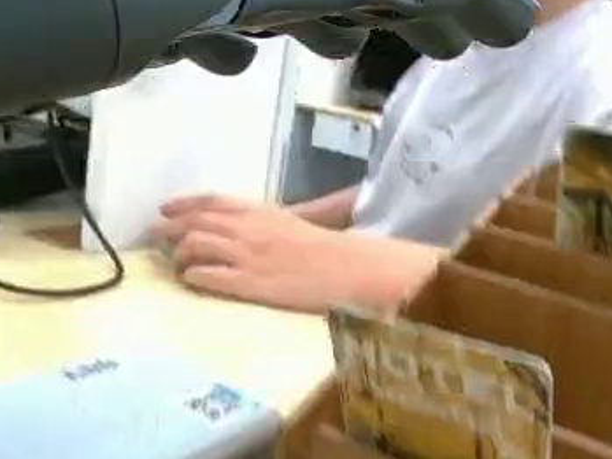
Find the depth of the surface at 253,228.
47.8 cm.
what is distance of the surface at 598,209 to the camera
22.9 cm.
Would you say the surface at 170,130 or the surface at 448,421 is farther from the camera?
The surface at 170,130.
